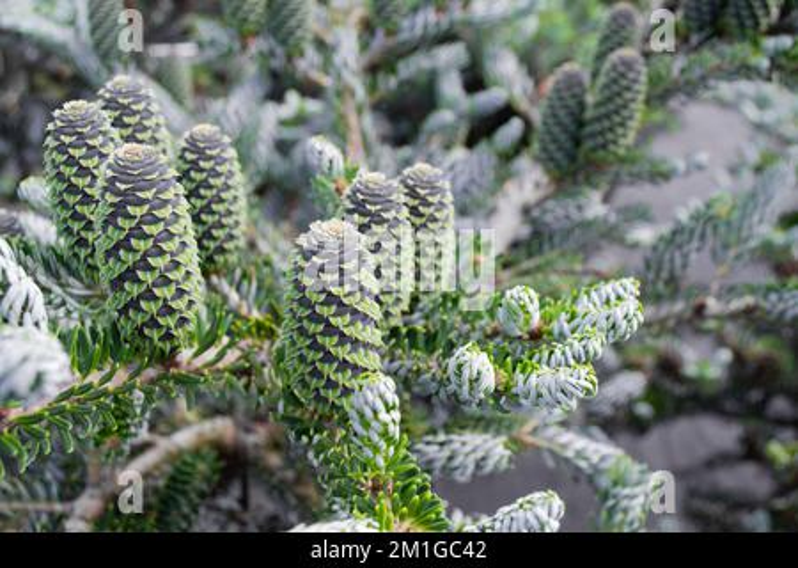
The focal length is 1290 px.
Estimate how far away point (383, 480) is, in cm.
34.2
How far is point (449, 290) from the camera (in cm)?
39.5
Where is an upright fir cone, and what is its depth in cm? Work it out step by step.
Pixel: (148, 252)
Endpoints: (133, 144), (162, 355)
Size in the image = √((162 − 133)² + (355 − 144)²) = 213 px
Actual size ≈ 5.8 cm
Distance = focal length × actual size / size in the image = 1290 × 5.8 / 213 = 35.1 cm
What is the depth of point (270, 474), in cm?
48.1
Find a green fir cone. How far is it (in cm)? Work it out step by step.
Pixel: (327, 327)
Endpoints: (314, 435), (341, 220)
Size in the image = √((341 − 314)² + (435 − 220)²) = 217 px
Actual size ≈ 5.8 cm
Distance = focal length × actual size / size in the image = 1290 × 5.8 / 217 = 34.5 cm
